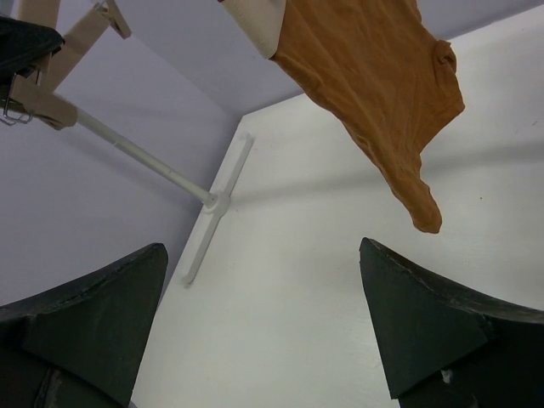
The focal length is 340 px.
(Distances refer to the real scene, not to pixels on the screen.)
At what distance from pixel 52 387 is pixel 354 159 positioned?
19.93 inches

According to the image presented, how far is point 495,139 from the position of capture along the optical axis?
15.34 inches

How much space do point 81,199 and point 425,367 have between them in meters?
0.729

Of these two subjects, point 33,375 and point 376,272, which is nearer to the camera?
point 33,375

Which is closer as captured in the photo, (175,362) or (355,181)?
(355,181)

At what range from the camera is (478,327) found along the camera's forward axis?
0.208 feet

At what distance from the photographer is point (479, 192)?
0.373 metres

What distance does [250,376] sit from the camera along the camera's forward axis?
1.539 ft

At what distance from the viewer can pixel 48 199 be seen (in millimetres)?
636

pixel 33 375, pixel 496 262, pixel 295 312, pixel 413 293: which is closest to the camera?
pixel 33 375

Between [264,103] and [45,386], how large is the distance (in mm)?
818

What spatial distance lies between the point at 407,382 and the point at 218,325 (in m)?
0.507

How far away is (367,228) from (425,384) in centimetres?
37.7

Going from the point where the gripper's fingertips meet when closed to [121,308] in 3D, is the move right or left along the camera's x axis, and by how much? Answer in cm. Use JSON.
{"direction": "left", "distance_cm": 4.3}

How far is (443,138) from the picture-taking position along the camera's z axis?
438 mm

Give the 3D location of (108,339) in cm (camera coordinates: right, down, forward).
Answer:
(-4.9, 3.9, 9.8)

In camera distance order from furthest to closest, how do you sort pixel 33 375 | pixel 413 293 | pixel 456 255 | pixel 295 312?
1. pixel 295 312
2. pixel 456 255
3. pixel 413 293
4. pixel 33 375

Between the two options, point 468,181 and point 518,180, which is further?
point 468,181

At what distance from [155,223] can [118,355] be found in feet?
2.321

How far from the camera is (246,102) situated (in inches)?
33.65

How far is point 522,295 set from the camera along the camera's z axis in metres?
0.301

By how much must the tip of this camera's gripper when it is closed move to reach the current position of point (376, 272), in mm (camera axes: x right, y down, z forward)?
(44, 6, -23)

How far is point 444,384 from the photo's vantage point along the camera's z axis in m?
0.077

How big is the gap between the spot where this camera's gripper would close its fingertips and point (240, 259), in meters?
0.470

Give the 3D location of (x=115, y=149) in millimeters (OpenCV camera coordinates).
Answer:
(-343, -124, 722)

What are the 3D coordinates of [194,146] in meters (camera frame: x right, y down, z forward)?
(-0.201, -0.152, 0.852)

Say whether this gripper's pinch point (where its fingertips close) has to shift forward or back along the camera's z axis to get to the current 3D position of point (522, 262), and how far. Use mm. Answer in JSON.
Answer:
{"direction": "forward", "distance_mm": 164}
